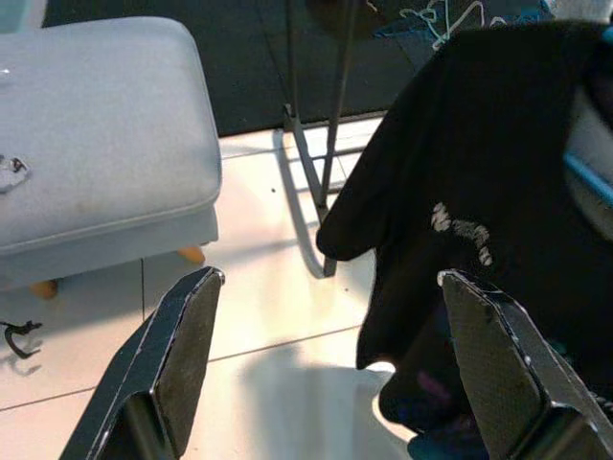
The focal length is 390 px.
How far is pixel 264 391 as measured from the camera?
2.643ft

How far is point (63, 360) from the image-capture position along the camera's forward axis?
82.3cm

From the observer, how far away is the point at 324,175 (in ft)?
2.616

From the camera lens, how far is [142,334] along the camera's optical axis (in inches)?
3.04

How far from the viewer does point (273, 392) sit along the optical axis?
2.641ft

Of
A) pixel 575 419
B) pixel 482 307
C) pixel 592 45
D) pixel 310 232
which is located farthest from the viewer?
pixel 310 232

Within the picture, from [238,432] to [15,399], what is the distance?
0.454 metres

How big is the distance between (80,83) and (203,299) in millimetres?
810

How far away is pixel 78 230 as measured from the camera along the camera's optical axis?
60.5cm

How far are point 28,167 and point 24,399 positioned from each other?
0.484m

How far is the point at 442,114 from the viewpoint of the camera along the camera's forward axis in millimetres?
345

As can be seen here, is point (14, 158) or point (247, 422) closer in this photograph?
point (14, 158)

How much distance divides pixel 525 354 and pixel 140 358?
0.073 metres

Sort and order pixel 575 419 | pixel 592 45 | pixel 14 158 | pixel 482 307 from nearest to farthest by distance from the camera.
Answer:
pixel 575 419 → pixel 482 307 → pixel 592 45 → pixel 14 158

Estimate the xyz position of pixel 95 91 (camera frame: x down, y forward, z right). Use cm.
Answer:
(-25.5, 72.3, -39.8)

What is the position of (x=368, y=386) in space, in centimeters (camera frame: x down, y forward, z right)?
(32.9, 81.6, 12.2)

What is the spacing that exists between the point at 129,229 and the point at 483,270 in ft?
1.807

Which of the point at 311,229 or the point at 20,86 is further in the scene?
the point at 311,229

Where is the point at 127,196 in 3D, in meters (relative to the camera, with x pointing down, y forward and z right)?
(-0.050, 0.611, -0.285)

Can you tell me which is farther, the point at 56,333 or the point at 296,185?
the point at 296,185

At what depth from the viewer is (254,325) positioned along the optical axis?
34.47 inches

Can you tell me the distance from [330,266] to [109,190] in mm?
487

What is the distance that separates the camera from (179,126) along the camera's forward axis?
683 millimetres
